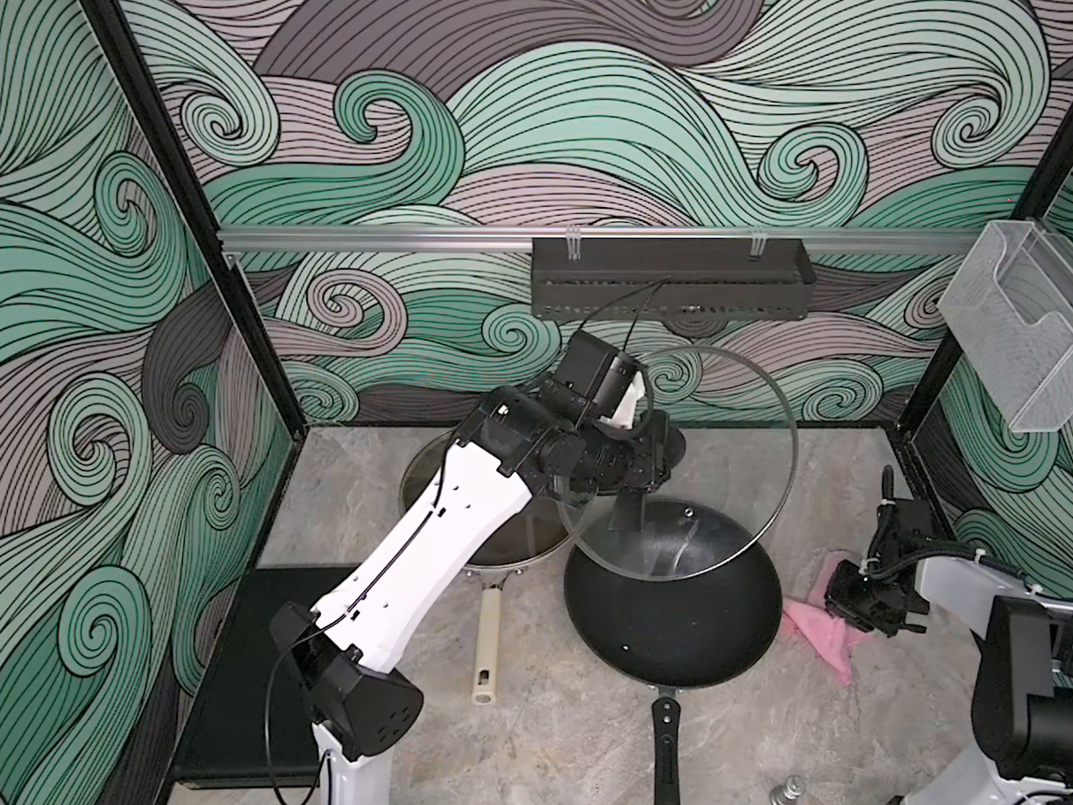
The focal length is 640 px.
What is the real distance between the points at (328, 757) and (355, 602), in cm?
17.4
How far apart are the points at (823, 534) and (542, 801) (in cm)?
61.4
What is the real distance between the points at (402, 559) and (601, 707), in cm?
51.3
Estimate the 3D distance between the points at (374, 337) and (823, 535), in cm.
84.4
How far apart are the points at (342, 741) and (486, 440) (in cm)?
26.0
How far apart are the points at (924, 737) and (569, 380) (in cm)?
71.4
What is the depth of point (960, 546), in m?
0.704
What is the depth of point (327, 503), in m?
1.121
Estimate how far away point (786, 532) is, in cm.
108.2
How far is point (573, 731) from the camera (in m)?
0.866
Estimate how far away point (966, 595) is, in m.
0.596
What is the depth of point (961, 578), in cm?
61.0
